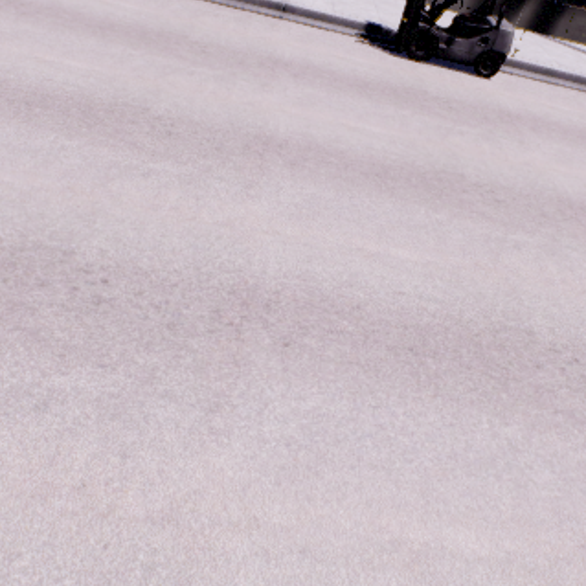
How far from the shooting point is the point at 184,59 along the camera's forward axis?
10838mm

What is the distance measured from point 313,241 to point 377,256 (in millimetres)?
800

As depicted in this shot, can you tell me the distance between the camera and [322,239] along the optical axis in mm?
7128

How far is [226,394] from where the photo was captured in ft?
16.3

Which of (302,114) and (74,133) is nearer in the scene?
(74,133)

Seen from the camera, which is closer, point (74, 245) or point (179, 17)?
point (74, 245)

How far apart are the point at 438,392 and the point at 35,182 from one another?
4.99 metres

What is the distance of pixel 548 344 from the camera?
253 inches

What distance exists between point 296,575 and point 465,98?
11.3 meters

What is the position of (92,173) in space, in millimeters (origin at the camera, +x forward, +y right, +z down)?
(7205, -2408, -1436)

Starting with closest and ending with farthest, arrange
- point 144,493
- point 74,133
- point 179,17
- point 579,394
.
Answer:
point 144,493
point 579,394
point 74,133
point 179,17

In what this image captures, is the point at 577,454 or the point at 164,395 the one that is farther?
the point at 577,454

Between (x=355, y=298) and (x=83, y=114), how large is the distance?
4.82 metres

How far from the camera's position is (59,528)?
381 cm

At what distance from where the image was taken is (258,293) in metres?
6.09

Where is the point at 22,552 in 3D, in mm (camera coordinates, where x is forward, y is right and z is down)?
(3649, -1669, 1609)

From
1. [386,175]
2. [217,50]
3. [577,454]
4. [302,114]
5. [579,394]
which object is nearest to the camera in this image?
[577,454]

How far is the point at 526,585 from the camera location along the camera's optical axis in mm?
4140

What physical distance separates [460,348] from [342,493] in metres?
2.34

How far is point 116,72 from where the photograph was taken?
31.9 feet

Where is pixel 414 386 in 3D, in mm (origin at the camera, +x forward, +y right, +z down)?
(5484, 1149, 886)

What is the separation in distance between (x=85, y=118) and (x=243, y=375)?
503 centimetres

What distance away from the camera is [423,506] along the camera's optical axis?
448 centimetres
